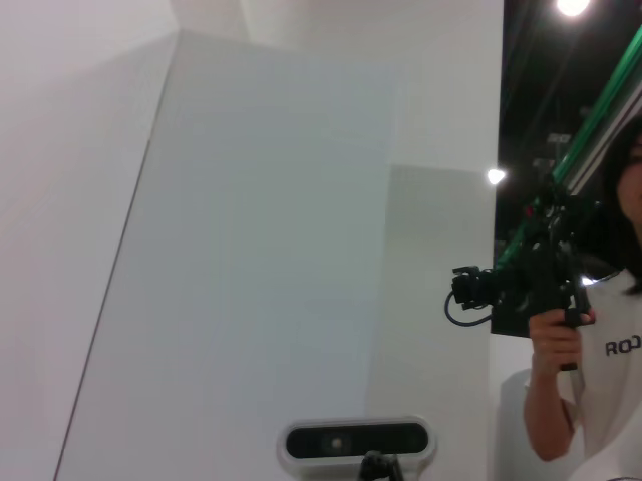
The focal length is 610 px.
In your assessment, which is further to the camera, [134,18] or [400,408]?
[400,408]

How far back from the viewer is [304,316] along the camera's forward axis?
84.6cm

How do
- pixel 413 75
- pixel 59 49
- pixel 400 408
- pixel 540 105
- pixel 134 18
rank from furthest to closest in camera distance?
pixel 540 105 → pixel 413 75 → pixel 400 408 → pixel 134 18 → pixel 59 49

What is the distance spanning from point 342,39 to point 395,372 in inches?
52.71

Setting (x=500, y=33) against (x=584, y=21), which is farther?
(x=584, y=21)

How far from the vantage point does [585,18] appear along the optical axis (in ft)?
13.091

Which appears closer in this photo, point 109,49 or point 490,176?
point 109,49

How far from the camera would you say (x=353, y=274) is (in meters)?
0.884

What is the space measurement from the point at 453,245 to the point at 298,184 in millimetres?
1207

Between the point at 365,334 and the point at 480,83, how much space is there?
1.797m

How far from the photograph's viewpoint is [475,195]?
214.0cm

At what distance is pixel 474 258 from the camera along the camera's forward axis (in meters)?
2.026

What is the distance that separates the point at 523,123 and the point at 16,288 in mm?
5394

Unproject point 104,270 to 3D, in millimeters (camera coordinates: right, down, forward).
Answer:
(-282, 37, 827)

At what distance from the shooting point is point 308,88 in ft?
3.397

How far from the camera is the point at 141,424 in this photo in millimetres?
768

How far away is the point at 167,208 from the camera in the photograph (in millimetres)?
901

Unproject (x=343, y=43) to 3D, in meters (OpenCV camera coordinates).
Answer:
(0.115, -0.786, 2.415)

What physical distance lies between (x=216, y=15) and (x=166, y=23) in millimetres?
403

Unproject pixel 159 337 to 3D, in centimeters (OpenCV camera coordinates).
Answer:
(-20.5, 12.6, 81.6)

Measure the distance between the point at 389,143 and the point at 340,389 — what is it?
1.377 feet

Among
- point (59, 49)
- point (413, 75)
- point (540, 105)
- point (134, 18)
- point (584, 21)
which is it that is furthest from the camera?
point (540, 105)

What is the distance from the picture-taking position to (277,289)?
2.822ft
